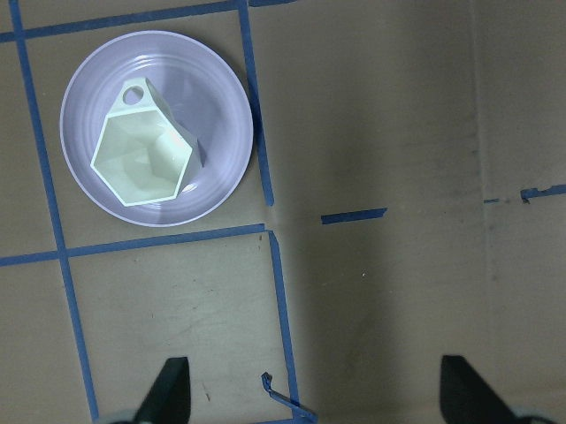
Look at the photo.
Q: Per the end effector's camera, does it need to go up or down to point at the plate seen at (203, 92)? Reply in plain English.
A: Aiming the end effector at the plate requires, in the camera image, a move up.
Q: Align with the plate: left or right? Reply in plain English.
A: Relative to the end effector, the plate falls on the left.
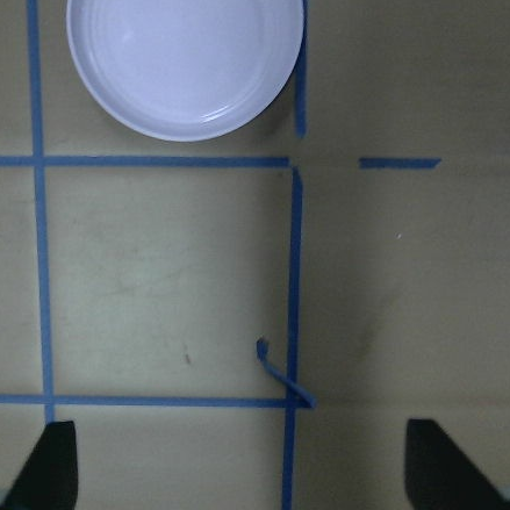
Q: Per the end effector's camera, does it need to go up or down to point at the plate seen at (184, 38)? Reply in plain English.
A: Aiming the end effector at the plate requires, in the camera image, a move up.
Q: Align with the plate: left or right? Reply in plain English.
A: Relative to the end effector, the plate falls on the left.
